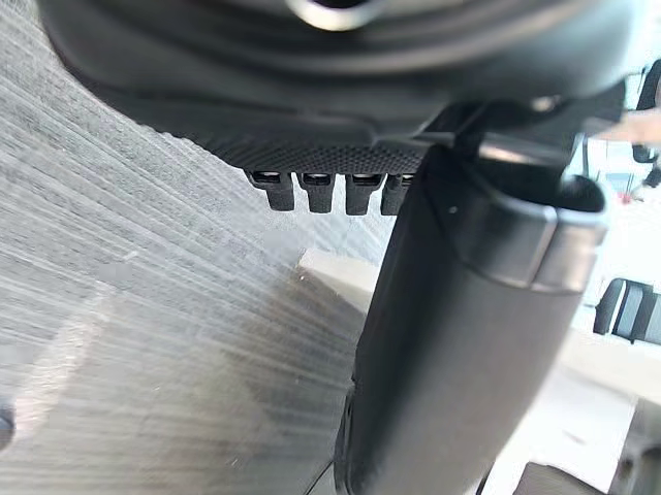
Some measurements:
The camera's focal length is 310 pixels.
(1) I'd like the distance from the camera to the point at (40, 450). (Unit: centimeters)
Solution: 50.3 centimeters
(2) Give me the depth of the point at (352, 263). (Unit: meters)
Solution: 0.696 meters
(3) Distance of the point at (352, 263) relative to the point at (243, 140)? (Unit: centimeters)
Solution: 63.2 centimeters
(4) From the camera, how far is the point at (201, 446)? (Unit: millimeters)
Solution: 725 millimeters
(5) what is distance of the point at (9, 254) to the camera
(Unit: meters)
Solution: 0.426 meters
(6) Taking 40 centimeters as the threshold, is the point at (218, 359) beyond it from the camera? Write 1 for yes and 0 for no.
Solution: 1
